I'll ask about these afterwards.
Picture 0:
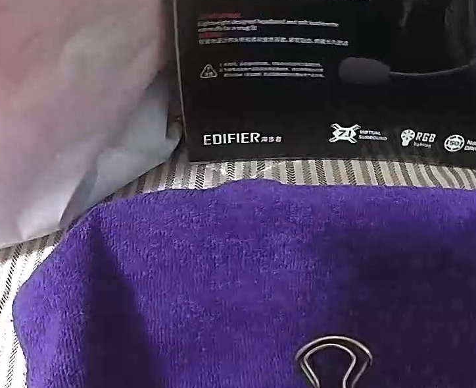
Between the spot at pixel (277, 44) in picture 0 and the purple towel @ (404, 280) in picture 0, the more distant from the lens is the spot at pixel (277, 44) in picture 0.
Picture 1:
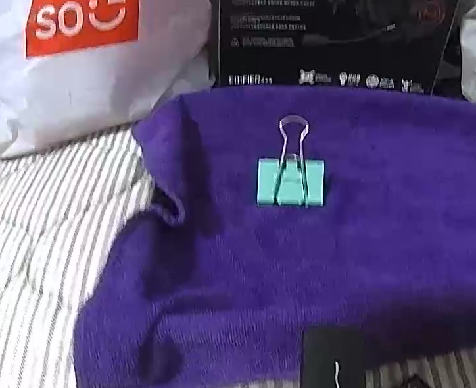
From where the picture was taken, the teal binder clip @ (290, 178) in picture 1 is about 25.3 centimetres away.
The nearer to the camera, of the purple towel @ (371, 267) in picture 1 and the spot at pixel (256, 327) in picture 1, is the spot at pixel (256, 327) in picture 1.
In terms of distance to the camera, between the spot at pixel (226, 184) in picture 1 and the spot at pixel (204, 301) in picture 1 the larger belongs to the spot at pixel (226, 184) in picture 1.
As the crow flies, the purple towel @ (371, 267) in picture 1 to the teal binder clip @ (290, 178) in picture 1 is 7.6 centimetres.
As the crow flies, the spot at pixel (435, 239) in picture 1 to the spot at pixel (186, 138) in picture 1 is 17.7 centimetres.
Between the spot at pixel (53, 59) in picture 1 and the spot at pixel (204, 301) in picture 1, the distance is 22.1 centimetres.
